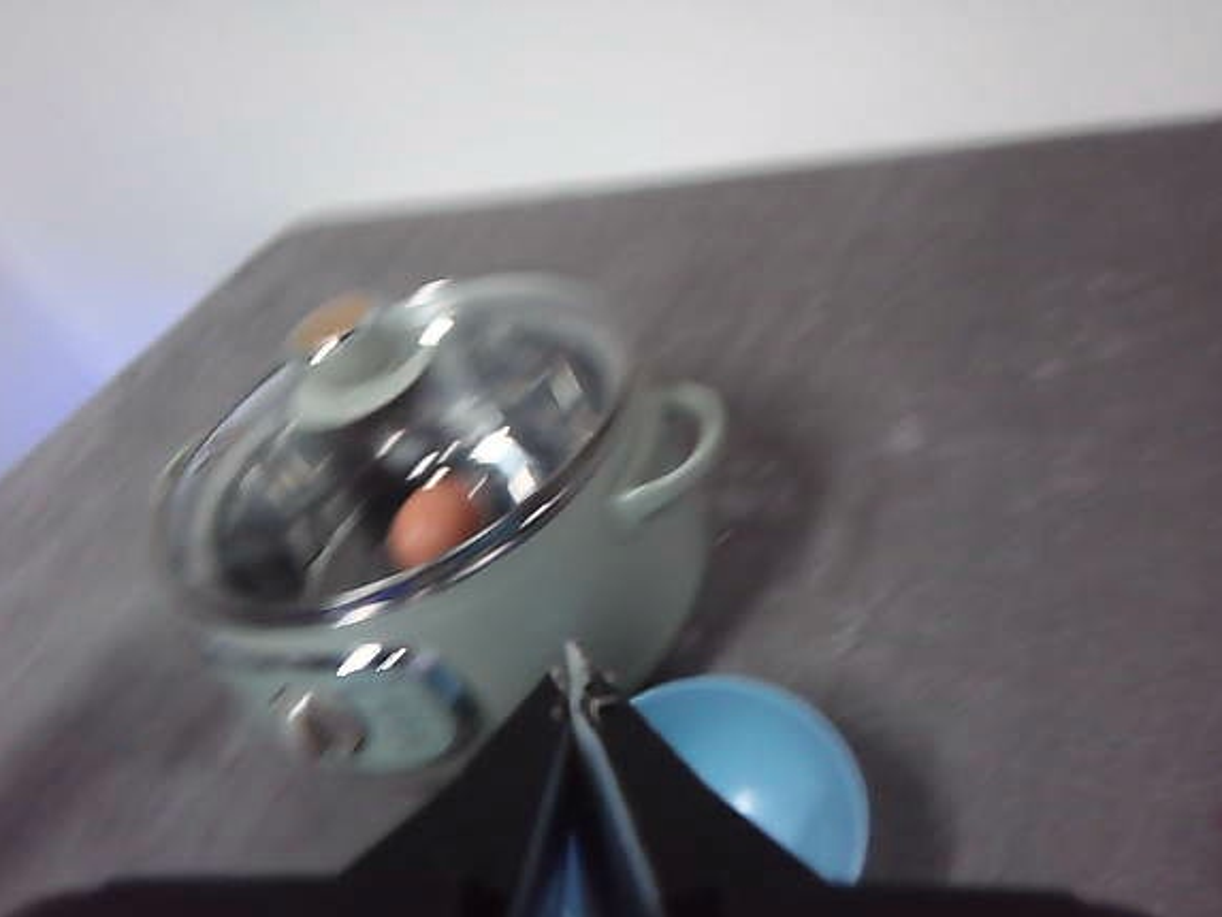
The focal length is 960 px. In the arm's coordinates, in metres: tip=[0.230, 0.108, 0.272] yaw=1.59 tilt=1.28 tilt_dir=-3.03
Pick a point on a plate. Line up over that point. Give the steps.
Plate: pixel (762, 770)
Spot straight below the gripper: below the picture
Error right in the picture ≈ 0.010 m
Error up in the picture ≈ 0.148 m
Picture right, in the arm's axes = (cos(yaw), sin(yaw)) = (cos(1.59), sin(1.59)) = (-0.019, 1.000)
Picture up, in the arm's axes = (-sin(yaw), cos(yaw)) = (-1.000, -0.019)
Move = error right * picture right + error up * picture up = 0.010 * (-0.019, 1.000) + 0.148 * (-1.000, -0.019) = (-0.148, 0.007) m
Goal = tip + move = (0.230, 0.108) + (-0.148, 0.007) = (0.082, 0.115) m
Distance to move = sqrt((-0.148)^2 + 0.007^2) = 0.148 m
Already lined up (within 0.02 m)? 0.148 >= 0.02, so no
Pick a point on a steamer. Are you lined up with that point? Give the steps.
Steamer: pixel (519, 578)
Spot straight below the gripper: below the picture
Error right in the picture ≈ -0.063 m
Error up in the picture ≈ 0.183 m
Picture right, in the arm's axes = (cos(yaw), sin(yaw)) = (cos(1.59), sin(1.59)) = (-0.019, 1.000)
Picture up, in the arm's axes = (-sin(yaw), cos(yaw)) = (-1.000, -0.019)
Move = error right * picture right + error up * picture up = -0.063 * (-0.019, 1.000) + 0.183 * (-1.000, -0.019) = (-0.182, -0.066) m
Goal = tip + move = (0.230, 0.108) + (-0.182, -0.066) = (0.048, 0.042) m
Distance to move = sqrt((-0.182)^2 + (-0.066)^2) = 0.194 m
Lined up (within 0.02 m)? 0.194 >= 0.02, so no
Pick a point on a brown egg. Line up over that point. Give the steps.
Brown egg: pixel (442, 519)
Spot straight below the gripper: below the picture
Error right in the picture ≈ -0.120 m
Error up in the picture ≈ 0.278 m
Picture right, in the arm's axes = (cos(yaw), sin(yaw)) = (cos(1.59), sin(1.59)) = (-0.019, 1.000)
Picture up, in the arm's axes = (-sin(yaw), cos(yaw)) = (-1.000, -0.019)
Move = error right * picture right + error up * picture up = -0.120 * (-0.019, 1.000) + 0.278 * (-1.000, -0.019) = (-0.276, -0.125) m
Goal = tip + move = (0.230, 0.108) + (-0.276, -0.125) = (-0.046, -0.017) m
Distance to move = sqrt((-0.276)^2 + (-0.125)^2) = 0.303 m
Already lined up (within 0.02 m)? 0.303 >= 0.02, so no
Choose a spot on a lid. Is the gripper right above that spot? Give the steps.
Lid: pixel (399, 438)
Spot straight below the gripper: below the picture
Error right in the picture ≈ -0.151 m
Error up in the picture ≈ 0.351 m
Picture right, in the arm's axes = (cos(yaw), sin(yaw)) = (cos(1.59), sin(1.59)) = (-0.019, 1.000)
Picture up, in the arm's axes = (-sin(yaw), cos(yaw)) = (-1.000, -0.019)
Move = error right * picture right + error up * picture up = -0.151 * (-0.019, 1.000) + 0.351 * (-1.000, -0.019) = (-0.348, -0.158) m
Goal = tip + move = (0.230, 0.108) + (-0.348, -0.158) = (-0.118, -0.050) m
Distance to move = sqrt((-0.348)^2 + (-0.158)^2) = 0.382 m
Lined up (within 0.02 m)? 0.382 >= 0.02, so no
